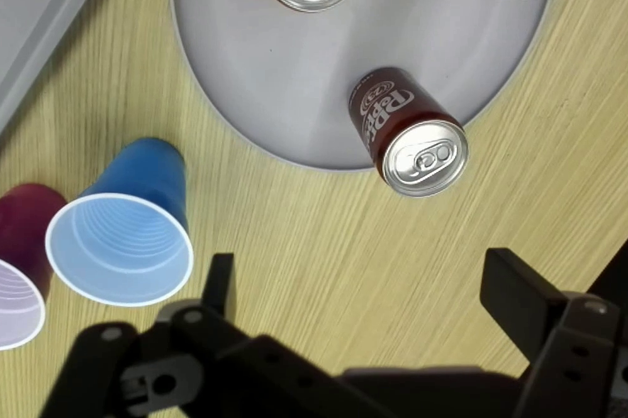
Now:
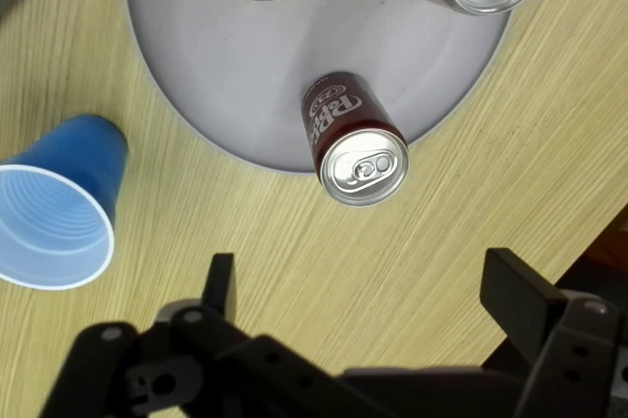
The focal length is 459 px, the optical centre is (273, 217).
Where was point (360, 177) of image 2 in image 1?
[422, 168]
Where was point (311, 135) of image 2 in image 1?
[365, 133]
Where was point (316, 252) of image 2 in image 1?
[372, 245]
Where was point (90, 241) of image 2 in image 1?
[167, 256]
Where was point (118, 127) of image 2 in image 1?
[175, 147]
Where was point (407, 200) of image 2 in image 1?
[459, 185]
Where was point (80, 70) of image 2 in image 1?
[137, 96]
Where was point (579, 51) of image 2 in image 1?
[623, 17]
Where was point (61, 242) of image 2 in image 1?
[137, 260]
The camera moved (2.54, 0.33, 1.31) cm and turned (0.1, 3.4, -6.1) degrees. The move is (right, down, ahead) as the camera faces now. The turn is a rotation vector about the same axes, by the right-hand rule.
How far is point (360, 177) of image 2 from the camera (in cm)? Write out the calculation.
In image 1: (422, 168)
Lens distortion: small
With the camera's turn undone = (422, 168) rotated by (-0.1, -3.4, 6.1) degrees = (397, 184)
Parallax in x = 397 - 360 = 37 px
Pixels from centre = 397 - 273 = 124 px
Depth = (focal length × move right - pixels from centre × move ahead) / parallax = (459 × 2.54 - 124 × 1.31) / 37 = (1165.86 - 162.44) / 37 = 1003.42 / 37 = 27.1 cm
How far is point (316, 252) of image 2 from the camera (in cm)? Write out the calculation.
In image 1: (372, 245)
Lens distortion: small
With the camera's turn undone = (372, 245) rotated by (-0.1, -3.4, 6.1) degrees = (340, 254)
Parallax in x = 340 - 316 = 24 px
Pixels from centre = 340 - 273 = 67 px
Depth = (focal length × move right - pixels from centre × move ahead) / parallax = (459 × 2.54 - 67 × 1.31) / 24 = (1165.86 - 87.77) / 24 = 1078.09 / 24 = 44.9 cm
